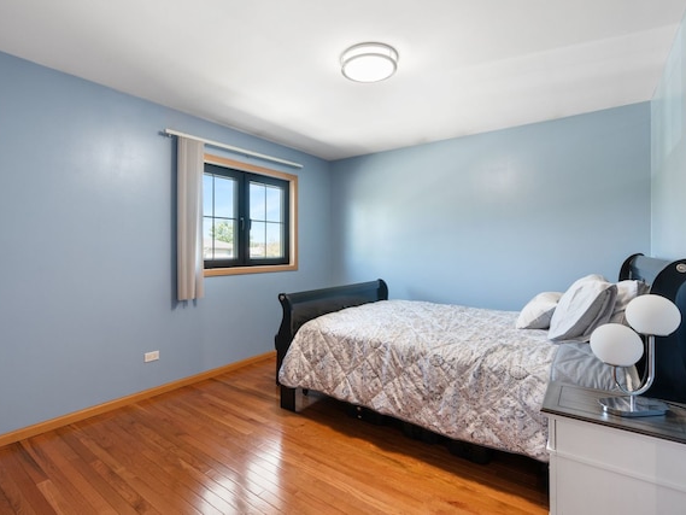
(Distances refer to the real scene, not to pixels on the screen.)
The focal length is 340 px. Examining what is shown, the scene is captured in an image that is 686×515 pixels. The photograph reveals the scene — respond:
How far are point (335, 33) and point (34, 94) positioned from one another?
2036mm

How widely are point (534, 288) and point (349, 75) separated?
2.58 m

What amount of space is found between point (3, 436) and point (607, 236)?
185 inches

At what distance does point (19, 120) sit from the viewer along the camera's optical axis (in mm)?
2172

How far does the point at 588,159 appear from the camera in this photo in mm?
3104

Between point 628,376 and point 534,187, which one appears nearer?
point 628,376

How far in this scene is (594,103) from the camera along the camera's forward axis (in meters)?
2.91

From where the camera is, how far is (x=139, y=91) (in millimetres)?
2636

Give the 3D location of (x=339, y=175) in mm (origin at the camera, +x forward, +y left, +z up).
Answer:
(4739, 55, 1126)

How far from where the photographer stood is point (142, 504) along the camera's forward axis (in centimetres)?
161

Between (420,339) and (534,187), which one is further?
(534,187)

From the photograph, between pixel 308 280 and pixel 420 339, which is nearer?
pixel 420 339

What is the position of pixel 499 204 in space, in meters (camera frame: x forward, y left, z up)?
(3.54, -1.59, 0.54)

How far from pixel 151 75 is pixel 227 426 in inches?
98.8

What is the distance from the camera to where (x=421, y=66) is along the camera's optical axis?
7.55ft

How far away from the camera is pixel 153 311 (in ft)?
9.41

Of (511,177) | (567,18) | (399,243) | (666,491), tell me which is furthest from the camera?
(399,243)

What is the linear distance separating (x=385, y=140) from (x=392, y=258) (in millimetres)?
1388

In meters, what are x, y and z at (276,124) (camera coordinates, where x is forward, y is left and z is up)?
(3.39, 0.66, 1.31)

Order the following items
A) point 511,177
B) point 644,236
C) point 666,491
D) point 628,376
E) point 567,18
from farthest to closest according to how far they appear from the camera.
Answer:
point 511,177 > point 644,236 > point 567,18 > point 628,376 > point 666,491

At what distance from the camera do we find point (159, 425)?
93.3 inches

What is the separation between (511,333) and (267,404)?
1877mm

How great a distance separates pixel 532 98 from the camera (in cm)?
281
